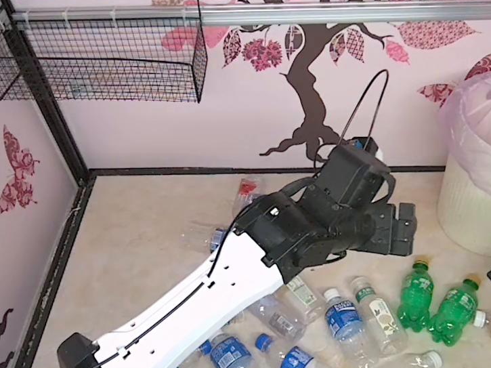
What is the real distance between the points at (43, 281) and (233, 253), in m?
0.796
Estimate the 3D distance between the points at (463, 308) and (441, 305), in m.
0.041
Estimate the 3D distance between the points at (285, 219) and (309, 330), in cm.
51.1
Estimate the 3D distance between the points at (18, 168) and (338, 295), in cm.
69.7
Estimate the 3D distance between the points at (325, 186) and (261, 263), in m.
0.113
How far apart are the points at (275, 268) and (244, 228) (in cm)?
5.2
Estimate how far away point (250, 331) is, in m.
0.957
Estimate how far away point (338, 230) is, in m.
0.538
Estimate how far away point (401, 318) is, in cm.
92.6
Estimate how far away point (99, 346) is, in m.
0.443
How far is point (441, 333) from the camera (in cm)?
91.1
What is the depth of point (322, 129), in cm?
119.6
